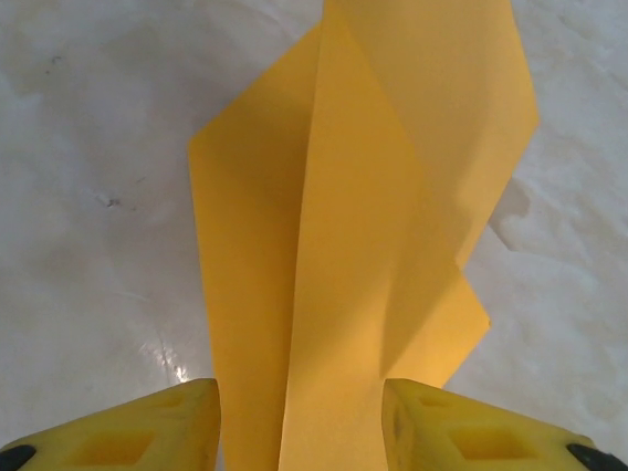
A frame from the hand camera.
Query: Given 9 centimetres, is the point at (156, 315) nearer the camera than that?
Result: nope
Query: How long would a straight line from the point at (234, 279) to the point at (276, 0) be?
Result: approximately 12.1 centimetres
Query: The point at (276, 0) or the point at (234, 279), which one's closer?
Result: the point at (234, 279)
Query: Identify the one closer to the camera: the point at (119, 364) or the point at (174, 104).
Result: the point at (119, 364)
